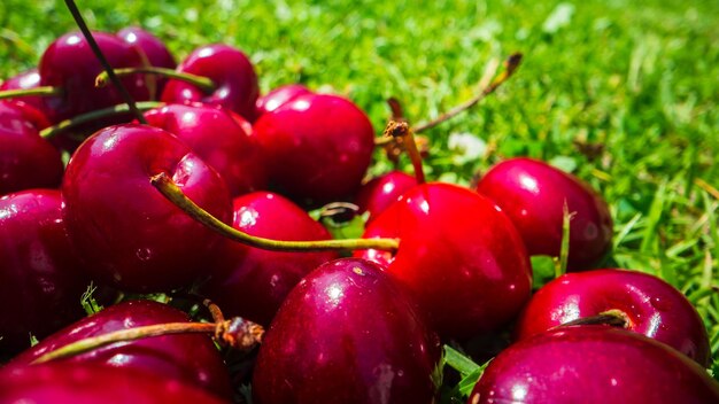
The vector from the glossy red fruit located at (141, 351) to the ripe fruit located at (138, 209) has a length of 2.3 cm.
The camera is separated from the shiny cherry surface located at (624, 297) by 14.1 cm.
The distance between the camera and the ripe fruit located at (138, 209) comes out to 13.3 cm.
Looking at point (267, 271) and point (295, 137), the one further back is point (295, 137).
